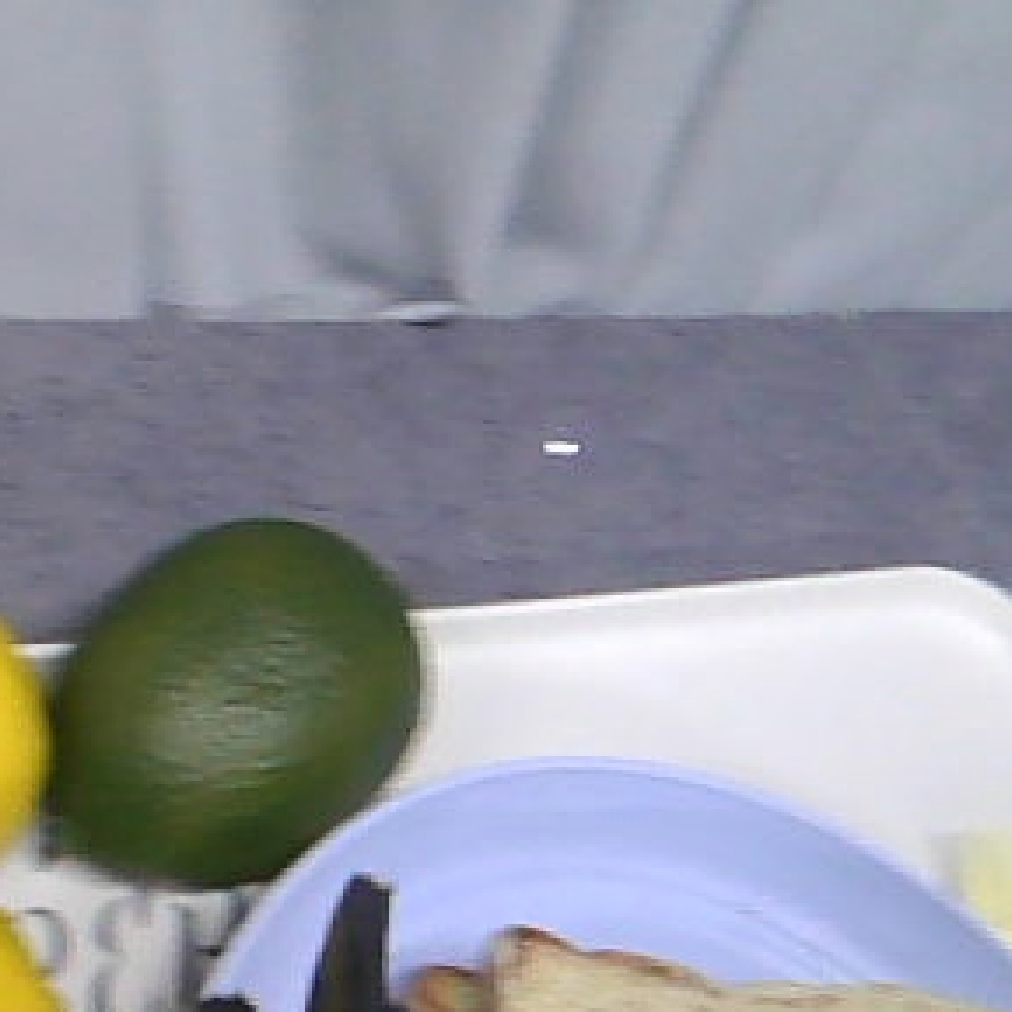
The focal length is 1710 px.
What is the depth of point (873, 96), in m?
0.46
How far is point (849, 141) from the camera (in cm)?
47.0
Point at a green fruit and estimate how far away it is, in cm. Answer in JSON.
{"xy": [239, 691], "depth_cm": 32.2}
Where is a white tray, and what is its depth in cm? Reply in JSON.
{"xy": [901, 698], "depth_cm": 46.9}
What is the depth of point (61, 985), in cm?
34.3
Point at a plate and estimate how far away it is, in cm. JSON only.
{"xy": [639, 856], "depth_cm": 40.8}
